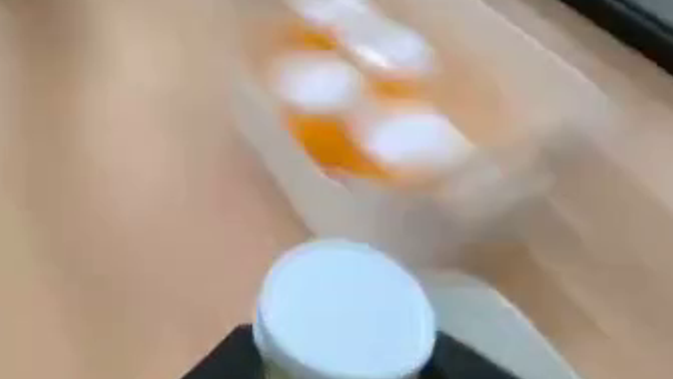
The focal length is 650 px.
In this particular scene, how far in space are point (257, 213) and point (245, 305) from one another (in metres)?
0.068

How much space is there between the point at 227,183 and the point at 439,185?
0.147 metres

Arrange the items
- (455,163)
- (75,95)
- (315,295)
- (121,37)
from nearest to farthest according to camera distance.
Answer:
1. (315,295)
2. (455,163)
3. (75,95)
4. (121,37)

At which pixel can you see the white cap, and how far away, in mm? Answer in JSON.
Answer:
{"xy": [343, 319], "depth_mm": 92}

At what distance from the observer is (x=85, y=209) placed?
14.88 inches

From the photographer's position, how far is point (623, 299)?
35.6 centimetres

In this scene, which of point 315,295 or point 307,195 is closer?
point 315,295

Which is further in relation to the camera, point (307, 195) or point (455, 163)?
point (307, 195)

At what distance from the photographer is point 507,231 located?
1.122ft

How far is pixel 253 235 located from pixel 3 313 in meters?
0.141

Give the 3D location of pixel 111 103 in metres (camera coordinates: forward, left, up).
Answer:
(0.454, 0.160, 0.061)

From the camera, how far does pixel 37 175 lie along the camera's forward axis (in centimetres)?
39.7

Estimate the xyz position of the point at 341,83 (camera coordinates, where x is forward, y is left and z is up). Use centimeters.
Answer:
(36.0, -0.2, 5.7)

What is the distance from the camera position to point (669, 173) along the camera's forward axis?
17.13 inches

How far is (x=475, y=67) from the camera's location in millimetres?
436

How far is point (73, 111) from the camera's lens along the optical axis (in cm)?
44.4

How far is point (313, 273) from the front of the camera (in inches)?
3.81

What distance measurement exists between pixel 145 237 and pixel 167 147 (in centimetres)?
8.0
